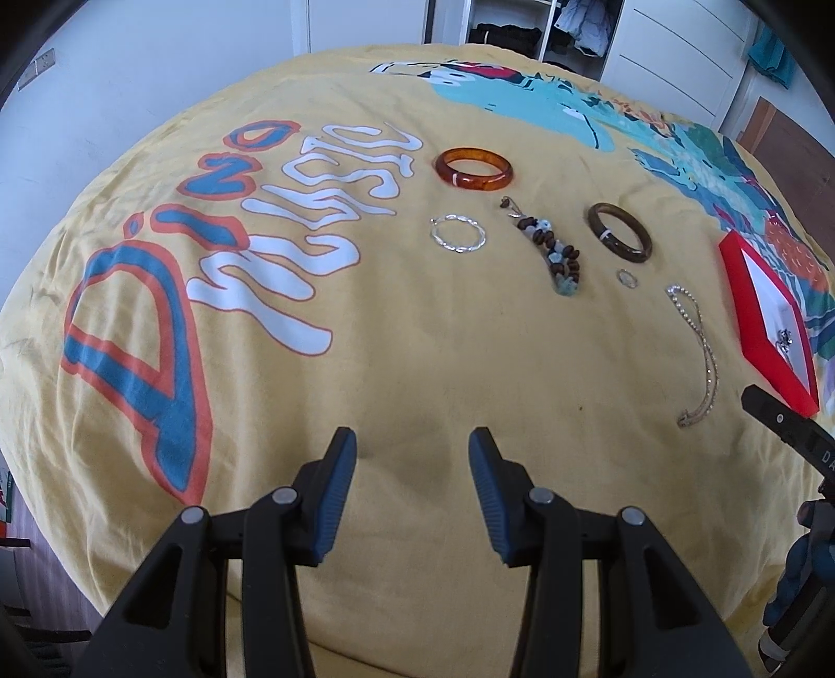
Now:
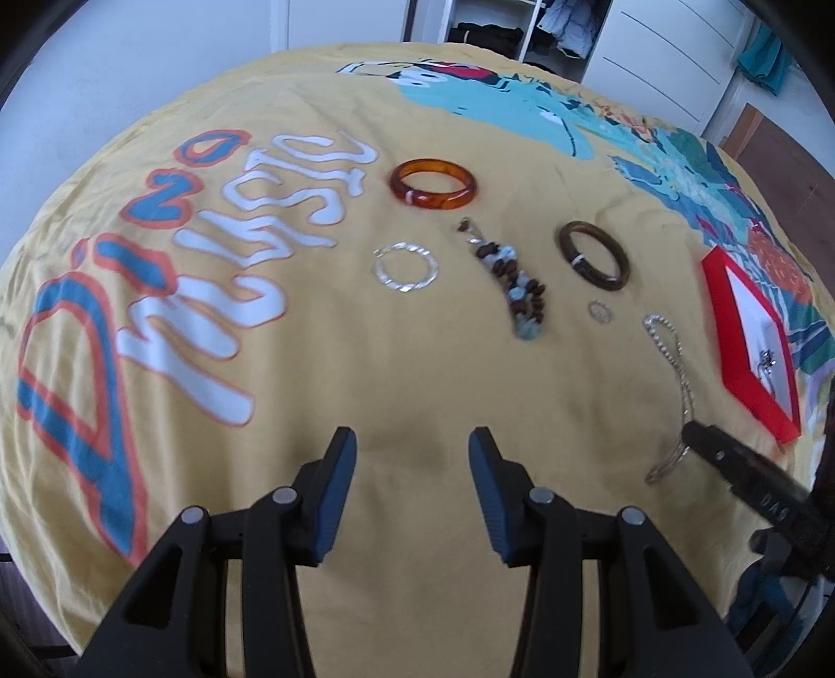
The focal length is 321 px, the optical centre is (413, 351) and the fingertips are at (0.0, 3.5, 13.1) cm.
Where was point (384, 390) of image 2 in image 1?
[451, 329]
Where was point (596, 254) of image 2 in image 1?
[621, 231]
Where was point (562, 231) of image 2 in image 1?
[590, 211]
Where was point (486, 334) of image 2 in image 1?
[531, 289]
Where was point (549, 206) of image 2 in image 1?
[577, 190]
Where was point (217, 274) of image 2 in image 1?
[289, 233]
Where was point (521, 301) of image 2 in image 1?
[559, 264]
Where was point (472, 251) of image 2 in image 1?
[513, 223]
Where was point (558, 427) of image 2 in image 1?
[597, 366]
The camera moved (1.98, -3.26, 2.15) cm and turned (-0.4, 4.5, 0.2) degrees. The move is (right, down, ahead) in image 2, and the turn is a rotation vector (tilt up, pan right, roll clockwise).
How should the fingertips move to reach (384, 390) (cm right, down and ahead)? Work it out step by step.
Match in image 1: (451, 329)
Lens distortion: small
With the camera's turn undone = (451, 329) rotated by (0.4, -4.5, -0.2) degrees = (426, 327)
Parallax in y = 327 − 390 = -63 px
Pixels from centre = 327 − 351 = -24 px
Depth = (focal length × move down − pixels from centre × move ahead) / parallax = (321 × (-3.26) − (-24) × 2.15) / (-63) = (-1046.46 − (-51.6)) / (-63) = -994.86 / (-63) = 15.8 cm
Right of the camera = (x − centre x) × depth / focal length = (384 − 413) × 15.8 / 321 = -1.4 cm
Down from the camera = (y − centre y) × depth / focal length = (390 − 351) × 15.8 / 321 = 1.9 cm
From the fingertips = (right, down, depth) − fingertips = (-1.4, 1.9, 15.8) − (0.0, 3.5, 13.1) = (-1.4, -1.6, 2.7) cm
Would closing now pinch that exact spot? no
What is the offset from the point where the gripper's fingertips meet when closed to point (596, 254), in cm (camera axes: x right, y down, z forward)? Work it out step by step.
Match in image 1: (621, 231)
Lens distortion: too large to triangulate
Depth ≈ 23.8 cm
Right of the camera ≈ 16.0 cm
Down from the camera ≈ -8.5 cm
From the fingertips = (right, down, depth) − fingertips = (16.0, -8.5, 23.8) − (0.0, 3.5, 13.1) = (16.0, -12.0, 10.7) cm
Would closing now pinch that exact spot? no
